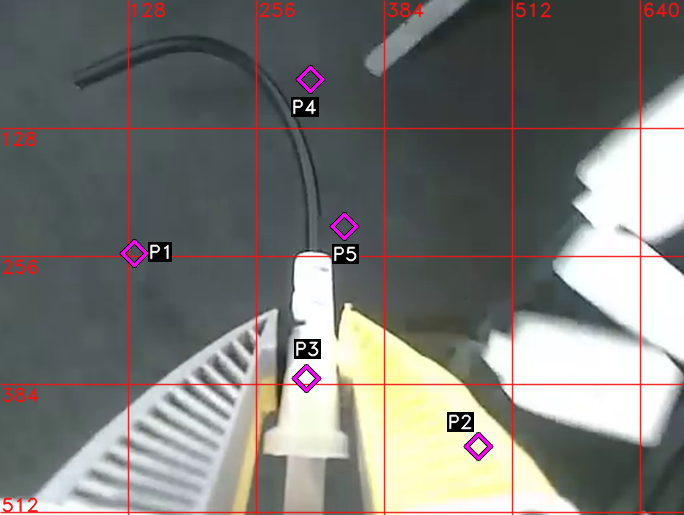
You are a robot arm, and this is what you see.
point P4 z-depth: 207 mm
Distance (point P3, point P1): 125 mm
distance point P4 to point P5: 52 mm
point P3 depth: 121 mm
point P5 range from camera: 217 mm
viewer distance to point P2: 91 mm
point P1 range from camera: 223 mm
